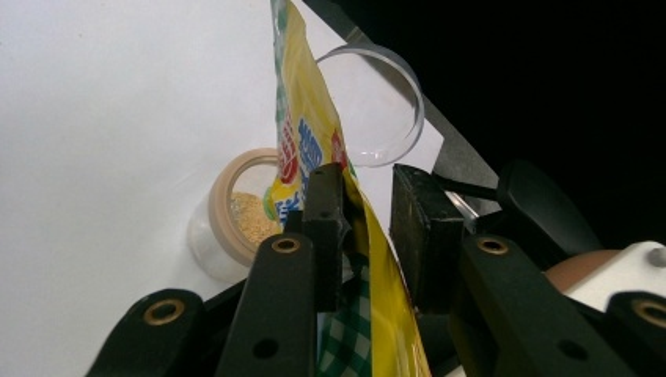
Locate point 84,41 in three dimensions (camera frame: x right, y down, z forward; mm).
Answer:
(-203, -120, 275)

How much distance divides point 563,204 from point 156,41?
0.472 meters

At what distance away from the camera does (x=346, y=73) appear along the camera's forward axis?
0.641 ft

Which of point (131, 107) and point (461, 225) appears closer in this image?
point (461, 225)

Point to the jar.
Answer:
(237,214)

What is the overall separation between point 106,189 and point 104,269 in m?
0.058

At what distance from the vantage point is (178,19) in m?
0.327

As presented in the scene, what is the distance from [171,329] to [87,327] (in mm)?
222

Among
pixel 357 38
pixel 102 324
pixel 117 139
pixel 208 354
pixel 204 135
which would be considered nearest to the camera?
pixel 208 354

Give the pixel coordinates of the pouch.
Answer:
(303, 118)

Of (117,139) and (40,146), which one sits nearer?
(40,146)

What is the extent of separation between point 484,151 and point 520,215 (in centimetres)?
107.1

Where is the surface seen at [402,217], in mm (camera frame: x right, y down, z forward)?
(20, 8, 96)

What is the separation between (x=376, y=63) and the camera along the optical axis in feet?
0.607

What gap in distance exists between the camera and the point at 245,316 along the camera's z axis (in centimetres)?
5.5

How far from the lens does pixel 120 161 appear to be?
26.1 centimetres

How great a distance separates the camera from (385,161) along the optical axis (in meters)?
0.221

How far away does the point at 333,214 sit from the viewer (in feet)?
0.264

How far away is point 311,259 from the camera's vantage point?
0.229 feet
